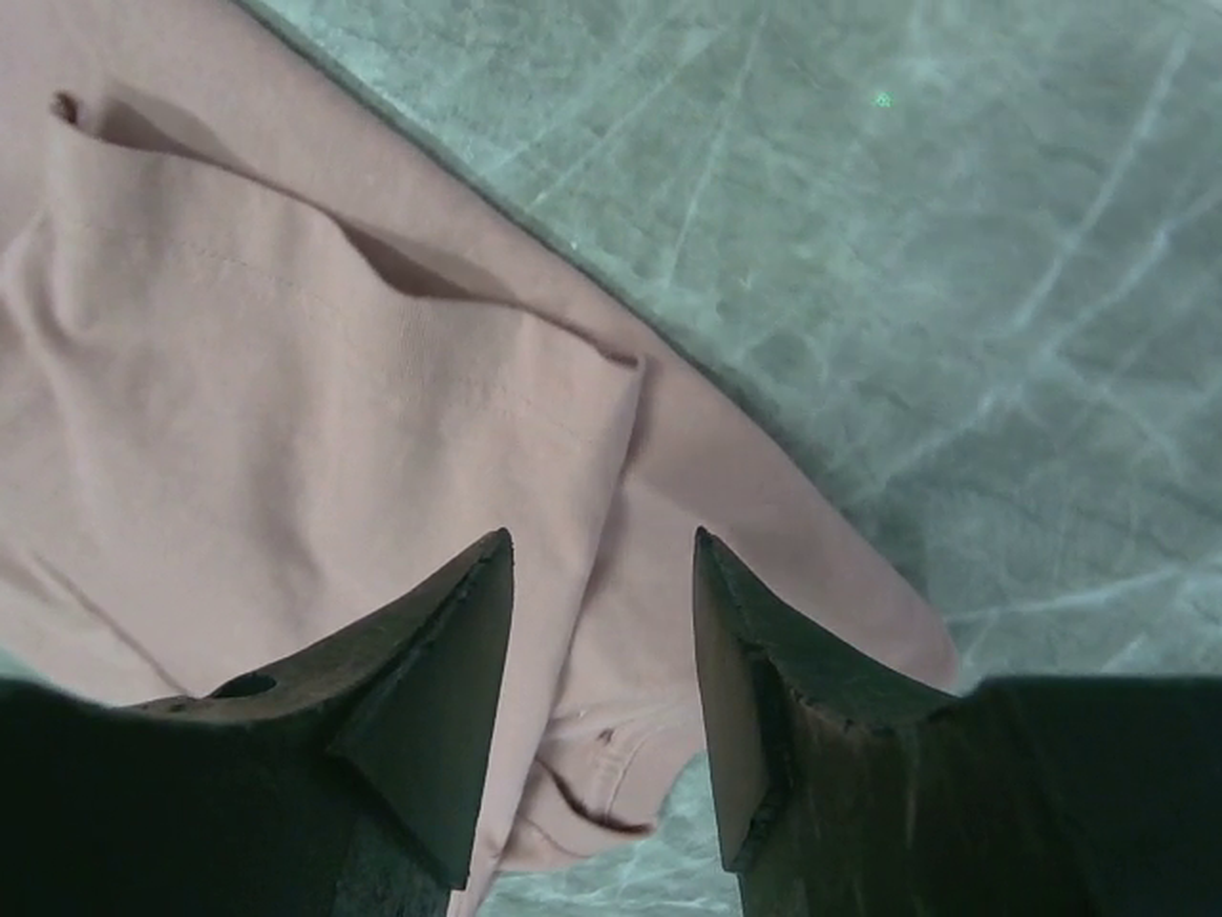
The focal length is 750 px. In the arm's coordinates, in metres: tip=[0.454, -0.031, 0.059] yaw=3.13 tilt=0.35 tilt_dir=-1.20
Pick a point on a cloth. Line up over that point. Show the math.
Cloth: pixel (294, 367)
Spot straight below the gripper: (624, 455)
Gap right in the picture ≈ -0.081 m
Gap up in the picture ≈ 0.017 m
Picture right, in the arm's axes = (cos(yaw), sin(yaw)) = (cos(3.13), sin(3.13)) = (-1.000, 0.012)
Picture up, in the arm's axes = (-sin(yaw), cos(yaw)) = (-0.012, -1.000)
Move = gap right * picture right + gap up * picture up = -0.081 * (-1.000, 0.012) + 0.017 * (-0.012, -1.000) = (0.081, -0.018) m
New position = tip + move = (0.454, -0.031) + (0.081, -0.018) = (0.535, -0.049) m
Distance to move = sqrt(0.081^2 + (-0.018)^2) = 0.083 m
Lined up to begin with (within 0.02 m)? 0.083 >= 0.02, so no
